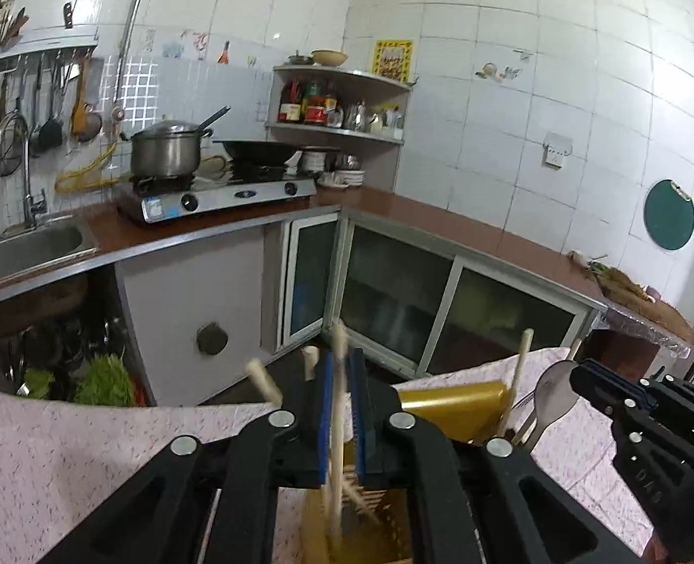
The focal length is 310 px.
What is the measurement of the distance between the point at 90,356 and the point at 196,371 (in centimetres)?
46.2

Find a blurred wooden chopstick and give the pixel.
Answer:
(338, 416)

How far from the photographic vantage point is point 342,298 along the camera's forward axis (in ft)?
4.825

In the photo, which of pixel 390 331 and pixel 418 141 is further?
pixel 418 141

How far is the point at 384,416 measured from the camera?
85 millimetres

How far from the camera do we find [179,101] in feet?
3.365

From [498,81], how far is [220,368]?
1.848 meters

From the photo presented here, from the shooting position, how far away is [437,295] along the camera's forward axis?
1.176 m

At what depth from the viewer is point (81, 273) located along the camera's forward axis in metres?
0.614

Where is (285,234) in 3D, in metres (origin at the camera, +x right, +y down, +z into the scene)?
(-0.217, -0.166, 1.083)

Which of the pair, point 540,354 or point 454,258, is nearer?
point 540,354

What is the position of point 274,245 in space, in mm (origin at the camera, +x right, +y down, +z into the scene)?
(-258, -132, 1103)

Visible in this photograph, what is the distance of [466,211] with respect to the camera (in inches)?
60.60

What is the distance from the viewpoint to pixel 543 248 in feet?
4.234

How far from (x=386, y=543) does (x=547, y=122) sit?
1659 millimetres

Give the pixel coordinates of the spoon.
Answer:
(552, 391)

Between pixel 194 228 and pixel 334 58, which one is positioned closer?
pixel 194 228

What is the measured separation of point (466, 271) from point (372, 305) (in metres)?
0.482

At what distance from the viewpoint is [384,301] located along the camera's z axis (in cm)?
135.8
